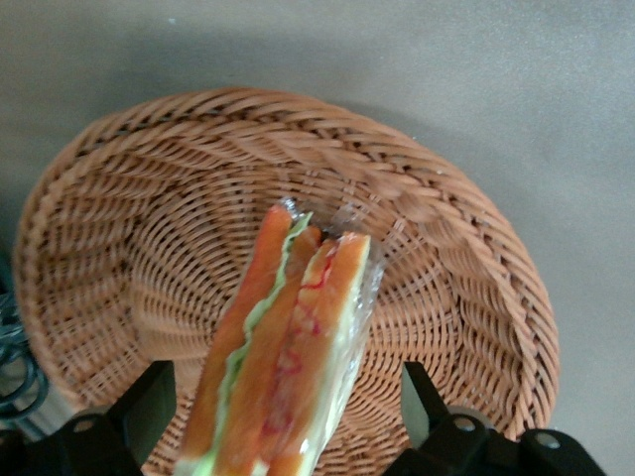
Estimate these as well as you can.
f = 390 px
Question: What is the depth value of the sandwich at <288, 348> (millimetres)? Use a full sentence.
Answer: Relative to the camera, the sandwich at <288, 348> sits at a depth of 155 millimetres.

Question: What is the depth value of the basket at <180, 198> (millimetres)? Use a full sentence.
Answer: Relative to the camera, the basket at <180, 198> sits at a depth of 217 millimetres.

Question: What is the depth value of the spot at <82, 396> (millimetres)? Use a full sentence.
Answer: Relative to the camera, the spot at <82, 396> sits at a depth of 255 millimetres.

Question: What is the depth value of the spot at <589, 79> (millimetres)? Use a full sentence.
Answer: Relative to the camera, the spot at <589, 79> sits at a depth of 169 millimetres.

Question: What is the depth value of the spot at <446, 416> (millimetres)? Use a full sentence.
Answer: Relative to the camera, the spot at <446, 416> sits at a depth of 109 millimetres.

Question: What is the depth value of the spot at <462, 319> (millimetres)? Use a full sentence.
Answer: Relative to the camera, the spot at <462, 319> sits at a depth of 224 millimetres.

